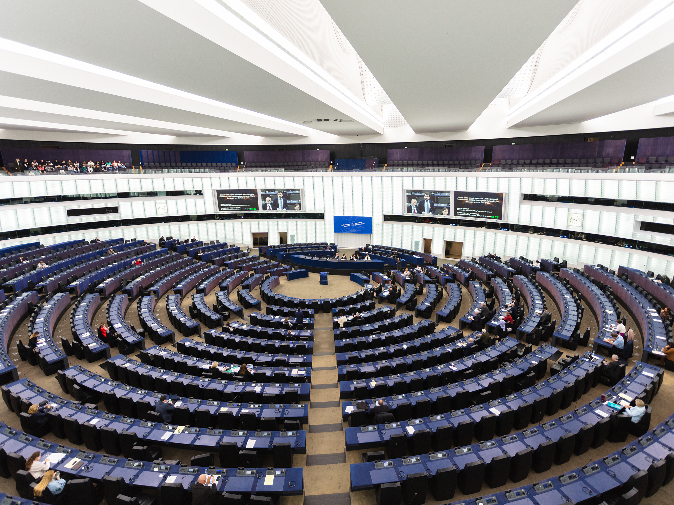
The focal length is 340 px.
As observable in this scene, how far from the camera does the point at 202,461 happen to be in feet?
24.9

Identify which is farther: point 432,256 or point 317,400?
point 432,256

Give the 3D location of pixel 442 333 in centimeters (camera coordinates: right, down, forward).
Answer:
(443, 337, 1425)

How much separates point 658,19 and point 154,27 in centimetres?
1446

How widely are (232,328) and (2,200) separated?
23.3m

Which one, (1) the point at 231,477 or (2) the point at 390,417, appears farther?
(2) the point at 390,417

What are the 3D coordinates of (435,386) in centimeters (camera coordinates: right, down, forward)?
(315, 428, 1089)

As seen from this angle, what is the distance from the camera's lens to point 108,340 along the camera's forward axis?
14.2 meters

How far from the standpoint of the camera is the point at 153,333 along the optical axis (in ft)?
49.4

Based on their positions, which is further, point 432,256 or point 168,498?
point 432,256

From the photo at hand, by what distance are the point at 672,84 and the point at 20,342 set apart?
88.7ft

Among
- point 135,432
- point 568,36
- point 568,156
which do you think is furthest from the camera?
point 568,156

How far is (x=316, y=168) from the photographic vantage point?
34.9m

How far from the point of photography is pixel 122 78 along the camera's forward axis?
1538cm

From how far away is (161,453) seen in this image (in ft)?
27.9

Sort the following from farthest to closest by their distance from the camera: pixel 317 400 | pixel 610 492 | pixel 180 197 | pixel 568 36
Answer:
pixel 180 197, pixel 568 36, pixel 317 400, pixel 610 492

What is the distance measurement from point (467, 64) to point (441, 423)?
37.4 feet

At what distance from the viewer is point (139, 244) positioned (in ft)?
94.6

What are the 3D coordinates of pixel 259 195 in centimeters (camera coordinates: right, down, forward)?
(-762, -557, 3363)

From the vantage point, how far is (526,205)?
26.0 meters

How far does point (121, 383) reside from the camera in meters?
10.6

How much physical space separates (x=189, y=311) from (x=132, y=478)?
1229cm

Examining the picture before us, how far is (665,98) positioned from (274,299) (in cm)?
2663
